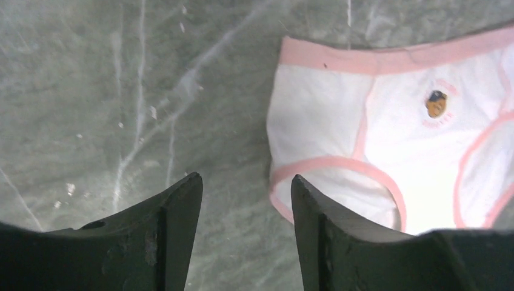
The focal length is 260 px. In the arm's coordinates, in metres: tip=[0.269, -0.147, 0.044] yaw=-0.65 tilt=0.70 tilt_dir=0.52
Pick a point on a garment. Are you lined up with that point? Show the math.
Garment: pixel (391, 118)
Spot straight below the gripper: (231, 160)
Error right in the image ≈ 0.131 m
Error up in the image ≈ 0.026 m
Image right, in the arm's axes = (cos(yaw), sin(yaw)) = (cos(-0.65), sin(-0.65)) = (0.796, -0.605)
Image up, in the arm's axes = (-sin(yaw), cos(yaw)) = (0.605, 0.796)
Move = error right × image right + error up × image up = 0.131 × (0.796, -0.605) + 0.026 × (0.605, 0.796) = (0.120, -0.059) m
Target = tip + move = (0.269, -0.147) + (0.120, -0.059) = (0.389, -0.206) m
Distance to move = √(0.120² + (-0.059)²) = 0.134 m
Lined up (within 0.02 m)? 0.134 ≥ 0.02, so no
